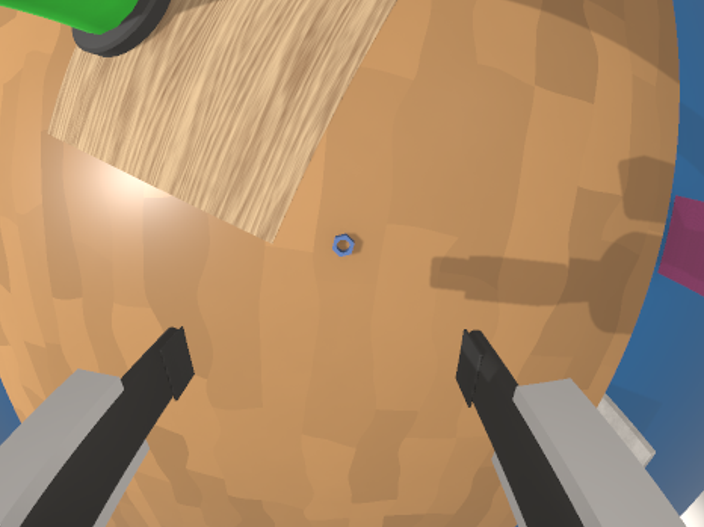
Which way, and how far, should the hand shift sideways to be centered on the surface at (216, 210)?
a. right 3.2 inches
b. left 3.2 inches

b

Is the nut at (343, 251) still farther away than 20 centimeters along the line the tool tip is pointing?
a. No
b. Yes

a

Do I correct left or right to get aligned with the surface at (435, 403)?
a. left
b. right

b

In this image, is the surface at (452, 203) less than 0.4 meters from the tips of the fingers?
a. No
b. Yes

b

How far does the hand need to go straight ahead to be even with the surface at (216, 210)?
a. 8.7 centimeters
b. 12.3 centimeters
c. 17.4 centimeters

b

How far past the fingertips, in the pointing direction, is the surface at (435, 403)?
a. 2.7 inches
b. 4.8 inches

b

